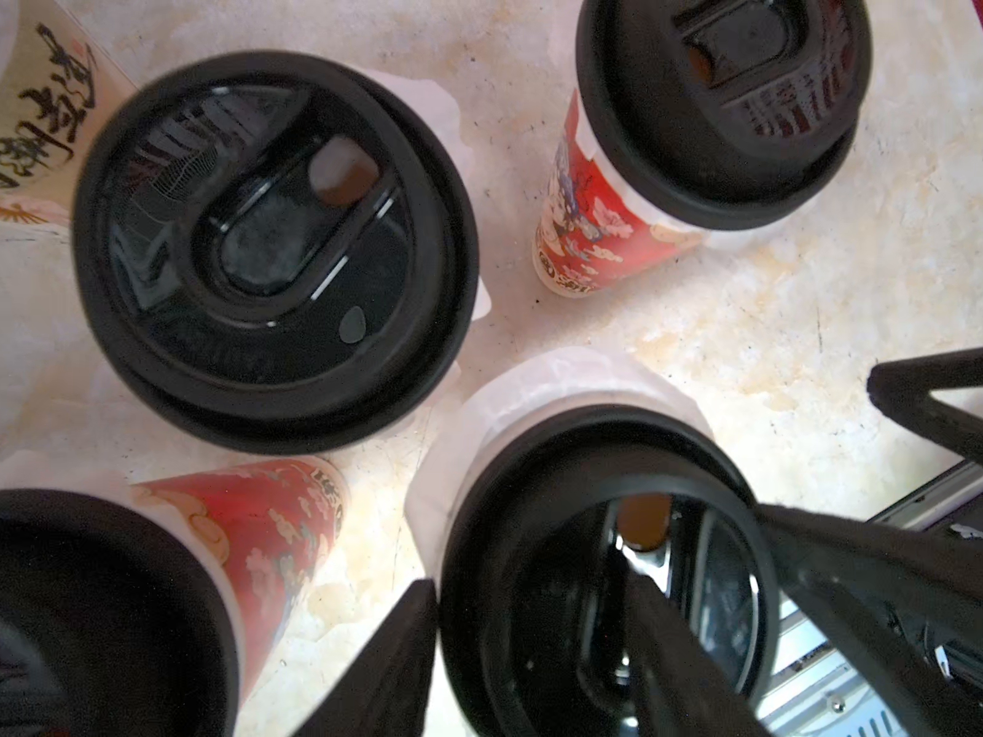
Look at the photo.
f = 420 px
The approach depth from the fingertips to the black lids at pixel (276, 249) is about 0.028 meters.
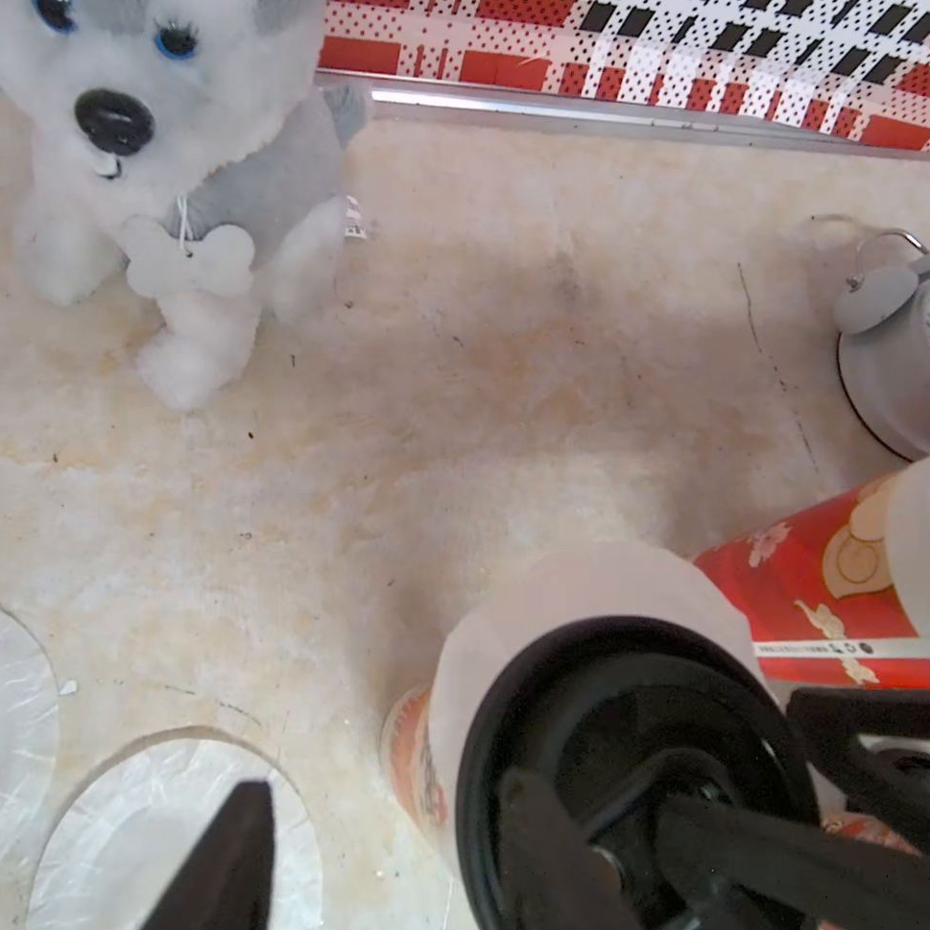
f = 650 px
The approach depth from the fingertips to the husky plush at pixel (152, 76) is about 0.157 meters.
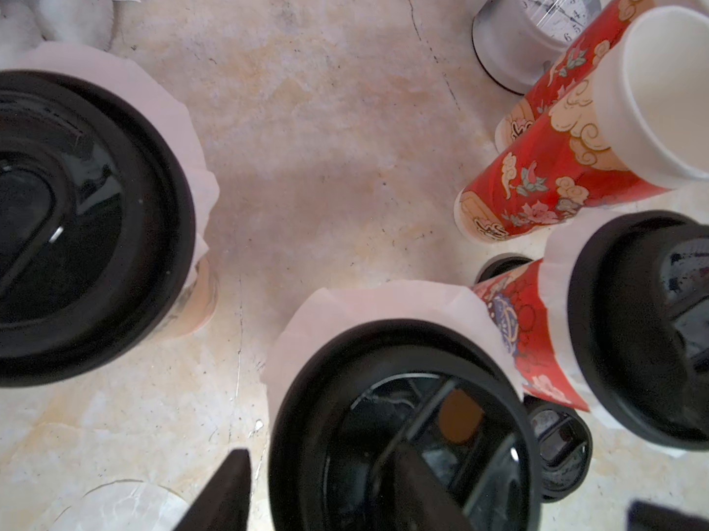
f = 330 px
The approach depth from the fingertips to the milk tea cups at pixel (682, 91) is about 0.147 meters.
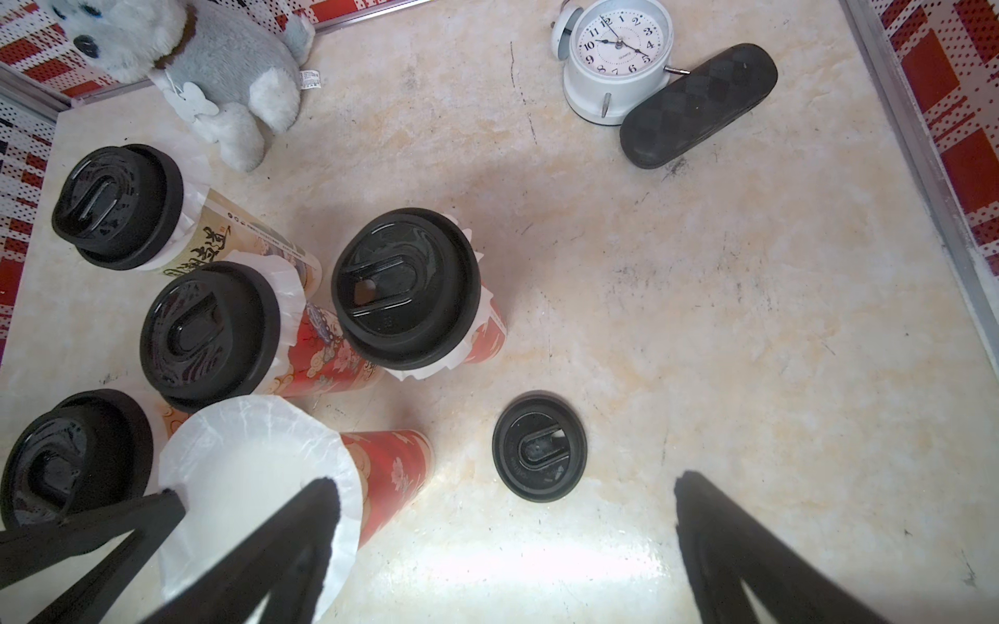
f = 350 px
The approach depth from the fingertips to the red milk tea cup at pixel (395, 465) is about 0.124 meters.
